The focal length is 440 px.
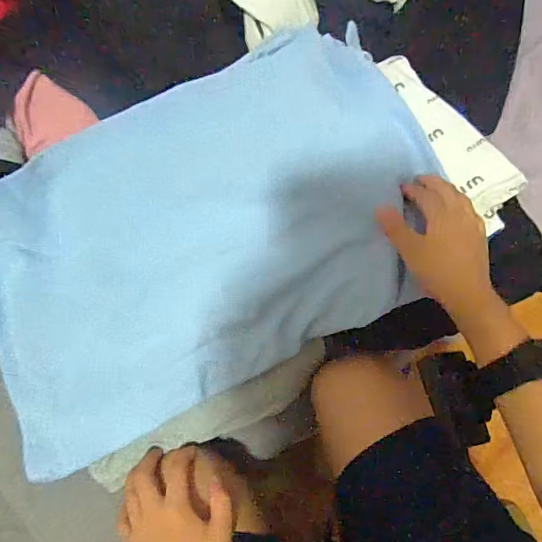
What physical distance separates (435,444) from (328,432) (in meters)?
0.118

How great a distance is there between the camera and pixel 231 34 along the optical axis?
44.0cm

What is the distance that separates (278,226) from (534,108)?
12.65 inches

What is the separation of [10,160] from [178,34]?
192mm

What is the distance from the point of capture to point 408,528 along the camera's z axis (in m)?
0.328

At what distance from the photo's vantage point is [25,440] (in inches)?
15.76

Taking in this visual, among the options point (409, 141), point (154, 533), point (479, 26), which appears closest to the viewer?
point (154, 533)

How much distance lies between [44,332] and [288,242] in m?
0.248

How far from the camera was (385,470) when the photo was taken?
1.170ft

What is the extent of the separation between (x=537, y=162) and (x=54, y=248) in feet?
1.662

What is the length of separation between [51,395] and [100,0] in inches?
14.25

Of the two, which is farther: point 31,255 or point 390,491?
point 31,255

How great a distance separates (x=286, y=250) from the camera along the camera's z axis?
39.2 centimetres

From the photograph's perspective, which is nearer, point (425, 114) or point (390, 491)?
point (390, 491)

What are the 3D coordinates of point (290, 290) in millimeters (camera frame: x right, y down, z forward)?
(18, 18, 394)

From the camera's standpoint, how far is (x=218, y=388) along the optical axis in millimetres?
395

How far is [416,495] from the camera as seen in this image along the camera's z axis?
1.104 feet

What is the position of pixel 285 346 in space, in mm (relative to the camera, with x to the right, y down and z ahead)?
(13, 70, 400)

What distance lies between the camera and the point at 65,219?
0.424 meters

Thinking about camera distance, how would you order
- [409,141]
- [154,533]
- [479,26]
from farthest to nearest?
[479,26]
[409,141]
[154,533]

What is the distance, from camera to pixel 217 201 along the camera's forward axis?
0.411m

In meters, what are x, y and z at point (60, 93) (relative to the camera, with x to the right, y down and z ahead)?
(-0.188, -0.157, 0.413)

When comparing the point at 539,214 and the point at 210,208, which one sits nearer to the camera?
the point at 210,208
